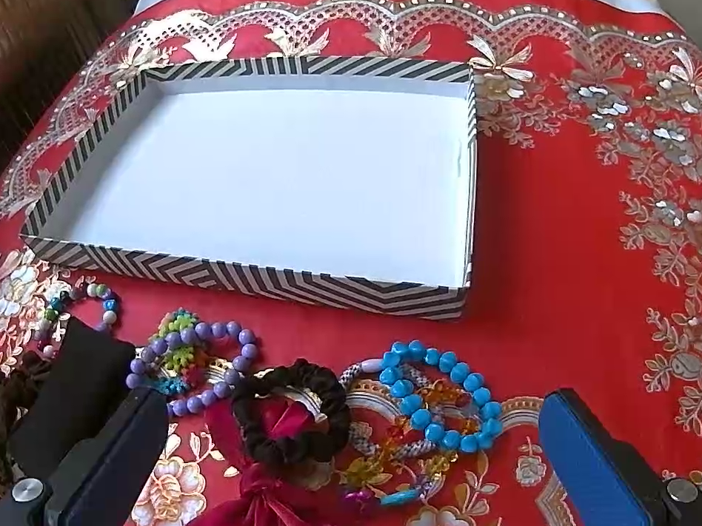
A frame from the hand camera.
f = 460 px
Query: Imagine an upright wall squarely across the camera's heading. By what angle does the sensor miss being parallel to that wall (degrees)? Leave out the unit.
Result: 55
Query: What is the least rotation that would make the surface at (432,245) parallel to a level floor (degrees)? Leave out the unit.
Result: 1
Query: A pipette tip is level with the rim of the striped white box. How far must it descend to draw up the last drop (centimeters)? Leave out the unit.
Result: 4
